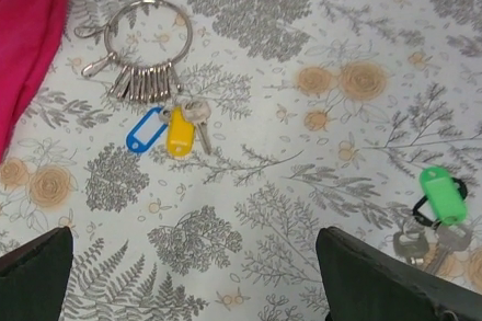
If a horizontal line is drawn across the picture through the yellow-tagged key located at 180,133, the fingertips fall below it.
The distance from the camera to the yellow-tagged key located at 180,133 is 37.1 cm.
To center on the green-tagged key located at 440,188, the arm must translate right.
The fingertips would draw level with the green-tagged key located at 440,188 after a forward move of 12.5 cm.
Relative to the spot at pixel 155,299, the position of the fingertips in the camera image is higher.
